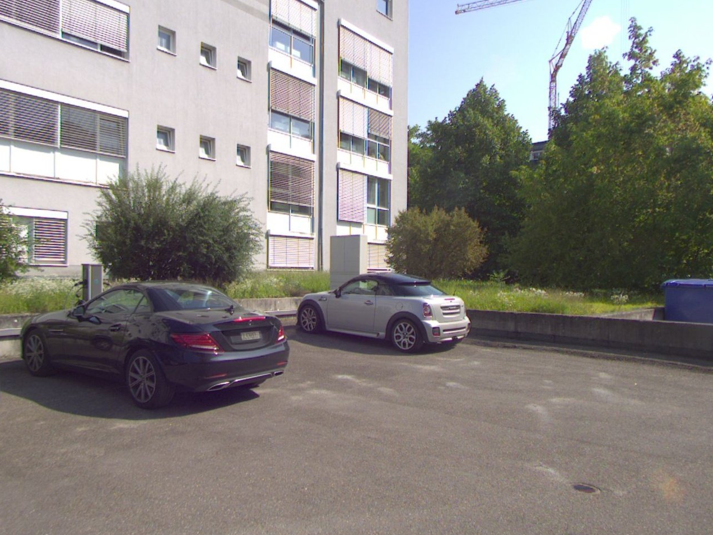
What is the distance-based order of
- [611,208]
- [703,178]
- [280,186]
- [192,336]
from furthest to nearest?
[280,186] → [611,208] → [703,178] → [192,336]

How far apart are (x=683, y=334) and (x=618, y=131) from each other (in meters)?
10.4

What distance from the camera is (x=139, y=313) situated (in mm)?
5881

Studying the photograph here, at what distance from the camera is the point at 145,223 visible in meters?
11.3

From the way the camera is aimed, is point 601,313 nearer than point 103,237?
Yes

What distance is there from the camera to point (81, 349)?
636 cm

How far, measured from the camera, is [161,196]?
12091mm

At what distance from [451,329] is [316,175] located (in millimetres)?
13990

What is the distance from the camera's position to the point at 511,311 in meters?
11.7

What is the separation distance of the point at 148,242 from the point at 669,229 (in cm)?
1594

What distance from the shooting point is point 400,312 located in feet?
34.1

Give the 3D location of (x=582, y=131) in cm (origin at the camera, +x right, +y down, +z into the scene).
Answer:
(733, -429, 1939)

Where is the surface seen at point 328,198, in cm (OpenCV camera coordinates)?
(-123, -286, 2378)

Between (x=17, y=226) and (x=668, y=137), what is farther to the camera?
(x=668, y=137)

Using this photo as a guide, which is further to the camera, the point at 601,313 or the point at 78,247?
the point at 78,247

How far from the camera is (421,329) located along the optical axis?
10.1 meters

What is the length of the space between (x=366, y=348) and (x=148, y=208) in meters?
5.63

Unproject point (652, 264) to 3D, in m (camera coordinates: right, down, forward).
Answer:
(8.79, -0.08, 17.97)

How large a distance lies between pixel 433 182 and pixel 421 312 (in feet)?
89.8

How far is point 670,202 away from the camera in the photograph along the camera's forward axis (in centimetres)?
1807

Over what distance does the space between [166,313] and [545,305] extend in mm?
8402

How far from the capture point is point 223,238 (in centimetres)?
1249

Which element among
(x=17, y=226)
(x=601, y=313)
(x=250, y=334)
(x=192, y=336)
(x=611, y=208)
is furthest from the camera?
(x=611, y=208)
